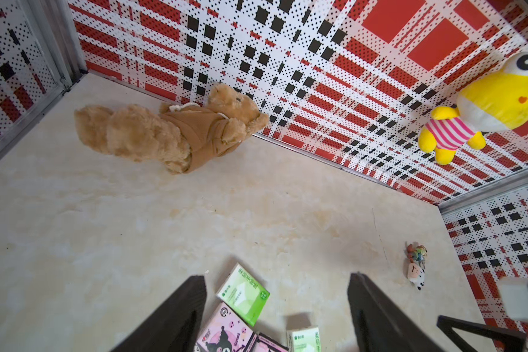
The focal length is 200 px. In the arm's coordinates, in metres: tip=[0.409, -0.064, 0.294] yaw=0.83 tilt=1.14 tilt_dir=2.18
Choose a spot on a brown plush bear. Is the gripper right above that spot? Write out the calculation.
Brown plush bear: pixel (173, 131)
Where the gripper would land: (195, 313)
Offset right in the image ≈ -0.093 m
Offset up in the image ≈ 0.206 m
Image right, in the arm's axes = (cos(yaw), sin(yaw)) = (cos(0.83), sin(0.83)) = (0.675, 0.738)
Image up, in the arm's axes = (-sin(yaw), cos(yaw)) = (-0.738, 0.675)
Move = offset right × image right + offset up × image up = -0.093 × (0.675, 0.738) + 0.206 × (-0.738, 0.675) = (-0.215, 0.070) m
Target = tip + move = (0.409, -0.064) + (-0.215, 0.070) = (0.194, 0.006) m
Distance to move = √((-0.215)² + 0.070²) = 0.226 m
Lined up (within 0.02 m)? 0.226 ≥ 0.02, so no
